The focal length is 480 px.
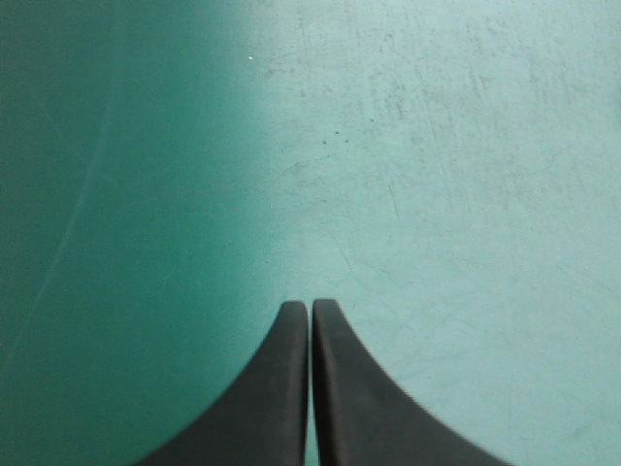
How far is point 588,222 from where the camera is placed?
0.329 meters

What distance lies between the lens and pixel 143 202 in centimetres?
32.8

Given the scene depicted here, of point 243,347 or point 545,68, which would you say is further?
point 545,68

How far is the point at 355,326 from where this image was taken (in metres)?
0.292

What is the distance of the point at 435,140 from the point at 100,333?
0.856 ft

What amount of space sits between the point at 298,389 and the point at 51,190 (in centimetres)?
30.8

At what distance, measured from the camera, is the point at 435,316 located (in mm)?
296

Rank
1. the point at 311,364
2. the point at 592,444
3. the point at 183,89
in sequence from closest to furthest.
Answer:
the point at 311,364 < the point at 592,444 < the point at 183,89

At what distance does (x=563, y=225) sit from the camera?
32.7cm

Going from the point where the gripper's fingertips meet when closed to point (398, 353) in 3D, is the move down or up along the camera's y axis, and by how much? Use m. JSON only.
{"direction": "down", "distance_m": 0.054}

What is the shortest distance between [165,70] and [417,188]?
0.217 meters

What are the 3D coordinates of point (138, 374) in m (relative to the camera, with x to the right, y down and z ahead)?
(-0.097, 0.095, 0.277)

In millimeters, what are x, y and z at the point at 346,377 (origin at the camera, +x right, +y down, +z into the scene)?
(7, 28, 81)

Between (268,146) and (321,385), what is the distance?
10.78 inches

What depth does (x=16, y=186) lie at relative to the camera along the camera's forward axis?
0.331 meters

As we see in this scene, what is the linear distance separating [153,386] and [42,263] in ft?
0.359

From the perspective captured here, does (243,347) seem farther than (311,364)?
Yes

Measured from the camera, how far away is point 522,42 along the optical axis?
406 millimetres

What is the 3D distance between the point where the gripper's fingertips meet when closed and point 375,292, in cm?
18.8

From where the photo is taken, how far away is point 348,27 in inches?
16.12

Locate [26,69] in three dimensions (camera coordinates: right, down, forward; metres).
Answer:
(-0.219, -0.109, 0.379)

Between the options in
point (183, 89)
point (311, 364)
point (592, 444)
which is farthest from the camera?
point (183, 89)

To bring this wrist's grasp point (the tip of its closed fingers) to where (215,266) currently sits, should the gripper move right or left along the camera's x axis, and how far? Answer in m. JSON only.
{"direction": "left", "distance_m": 0.060}

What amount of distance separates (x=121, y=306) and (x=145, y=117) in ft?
0.471

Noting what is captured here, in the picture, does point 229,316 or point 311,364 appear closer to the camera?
point 311,364

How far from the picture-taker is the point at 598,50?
0.403 metres

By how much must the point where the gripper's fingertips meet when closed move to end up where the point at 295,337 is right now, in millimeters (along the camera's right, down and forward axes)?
(-4, -6, -24)
